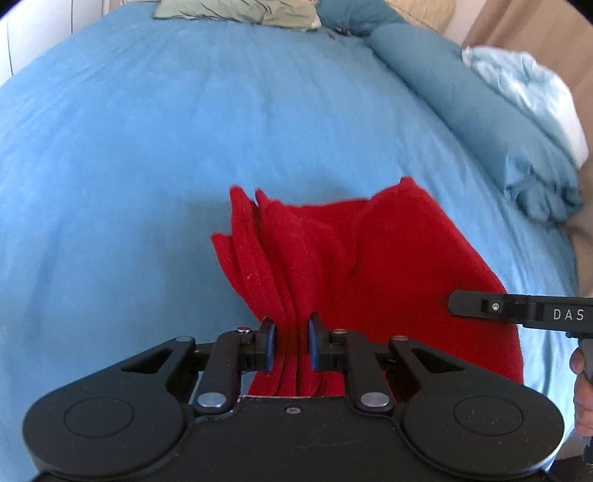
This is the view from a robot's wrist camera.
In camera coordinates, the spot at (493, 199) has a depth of 45 cm.
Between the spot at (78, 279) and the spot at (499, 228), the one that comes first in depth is the spot at (78, 279).
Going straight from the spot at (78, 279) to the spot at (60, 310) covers 3 cm.
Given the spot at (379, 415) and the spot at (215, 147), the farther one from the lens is the spot at (215, 147).
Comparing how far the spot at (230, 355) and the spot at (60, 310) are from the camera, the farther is the spot at (60, 310).
